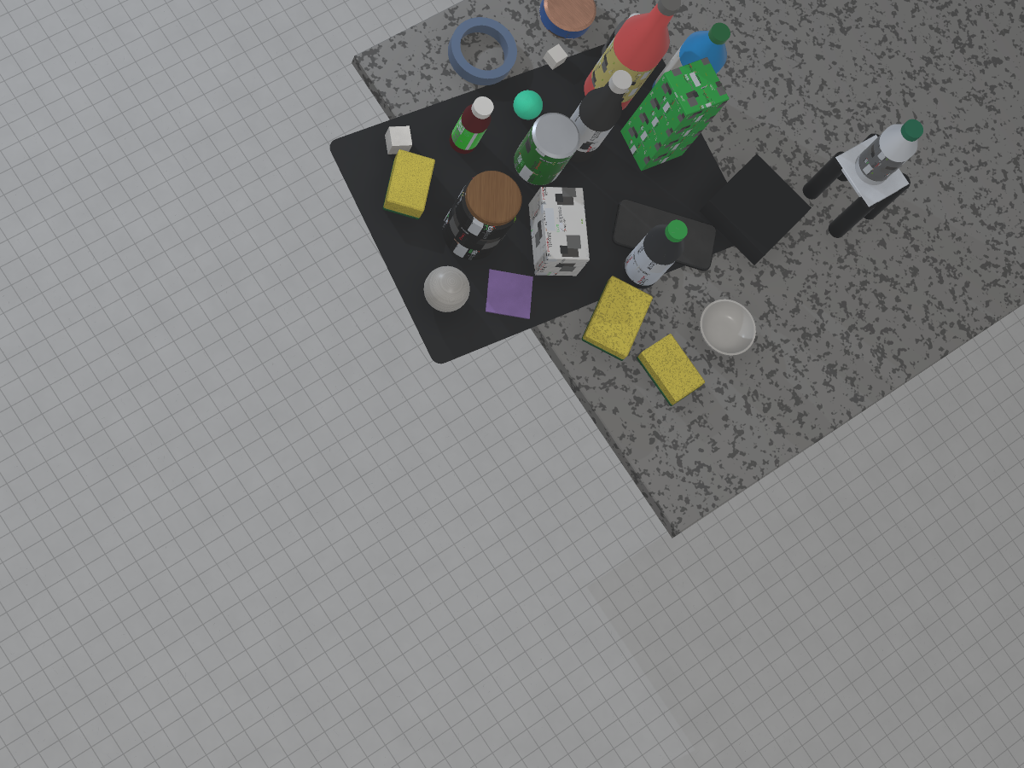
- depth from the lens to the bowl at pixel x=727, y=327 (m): 3.2
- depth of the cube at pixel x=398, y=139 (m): 3.1
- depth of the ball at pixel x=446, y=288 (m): 3.0
